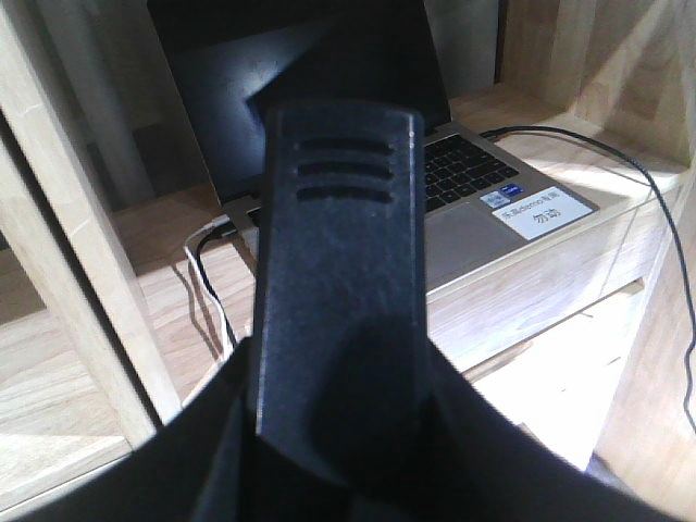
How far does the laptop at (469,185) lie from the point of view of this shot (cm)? 57.1 centimetres
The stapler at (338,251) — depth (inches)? 4.1 inches
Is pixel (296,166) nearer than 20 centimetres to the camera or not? yes
